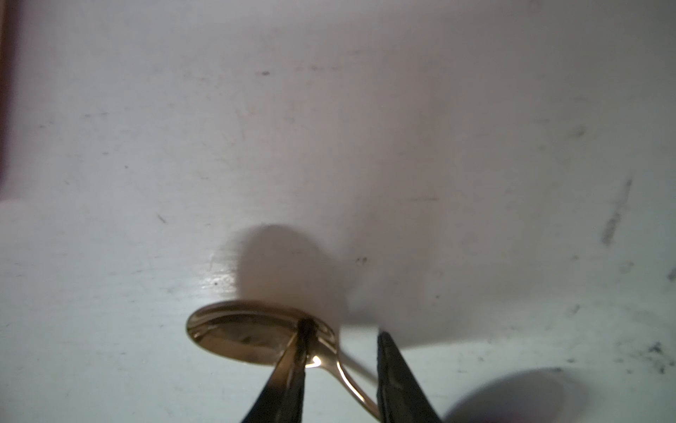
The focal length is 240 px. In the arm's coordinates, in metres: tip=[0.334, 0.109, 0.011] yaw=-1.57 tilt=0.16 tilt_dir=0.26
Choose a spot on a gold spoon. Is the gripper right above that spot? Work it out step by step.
Gold spoon: at (245, 331)
Where the gripper would land: (337, 345)
Gap right in the picture ~ -0.036 m
Gap up in the picture ~ 0.007 m
Picture right, in the arm's axes = (cos(yaw), sin(yaw)) = (cos(-1.57), sin(-1.57)) = (0.001, -1.000)
Picture up, in the arm's axes = (-sin(yaw), cos(yaw)) = (1.000, 0.001)
Move = gap right * picture right + gap up * picture up = -0.036 * (0.001, -1.000) + 0.007 * (1.000, 0.001) = (0.007, 0.036) m
Target = tip + move = (0.334, 0.109) + (0.007, 0.036) = (0.341, 0.145) m
Length of the move = sqrt(0.007**2 + 0.036**2) = 0.037 m
Lined up (within 0.02 m)? 0.037 >= 0.02, so no
